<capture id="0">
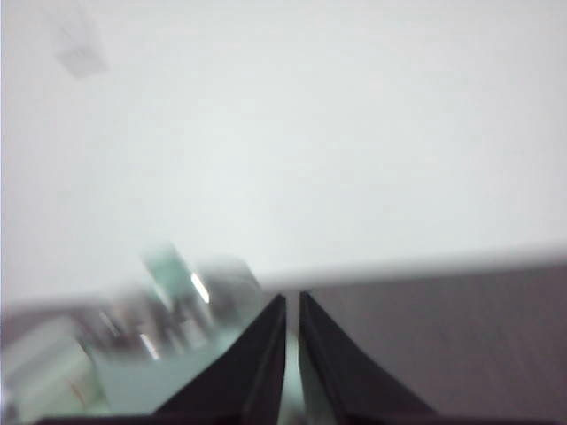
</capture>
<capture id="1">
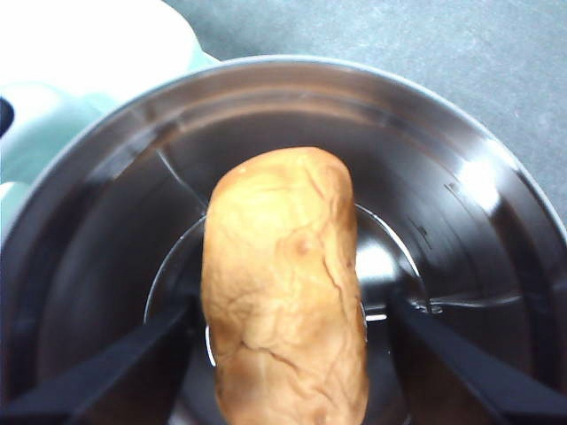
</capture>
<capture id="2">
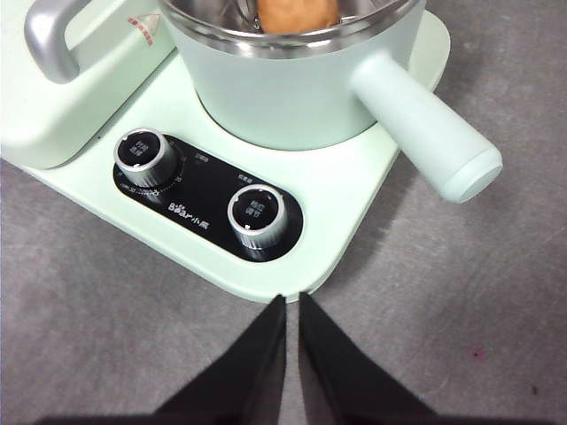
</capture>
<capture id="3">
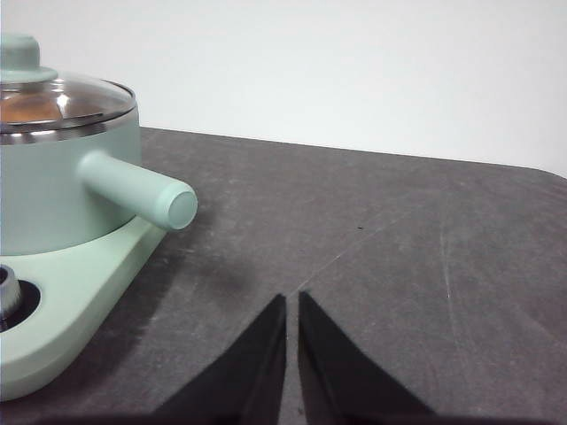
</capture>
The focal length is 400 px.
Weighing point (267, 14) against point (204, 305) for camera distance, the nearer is point (204, 305).
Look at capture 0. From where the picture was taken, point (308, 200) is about 768 mm away.
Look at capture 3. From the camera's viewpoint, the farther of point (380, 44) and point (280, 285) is point (380, 44).
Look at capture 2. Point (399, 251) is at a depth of 288 mm.
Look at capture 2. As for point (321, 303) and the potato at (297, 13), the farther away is point (321, 303).
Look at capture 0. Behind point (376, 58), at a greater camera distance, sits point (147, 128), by 118 mm.
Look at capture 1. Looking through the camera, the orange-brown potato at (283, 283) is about 95 mm away.
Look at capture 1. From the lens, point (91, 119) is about 153 mm away.
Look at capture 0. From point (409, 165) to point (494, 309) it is 277 mm.
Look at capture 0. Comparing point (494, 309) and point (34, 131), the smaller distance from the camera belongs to point (494, 309).
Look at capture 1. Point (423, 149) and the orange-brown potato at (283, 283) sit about 56 mm from each other.
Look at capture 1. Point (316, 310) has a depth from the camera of 95 mm.
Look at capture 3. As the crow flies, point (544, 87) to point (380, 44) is 279 mm.
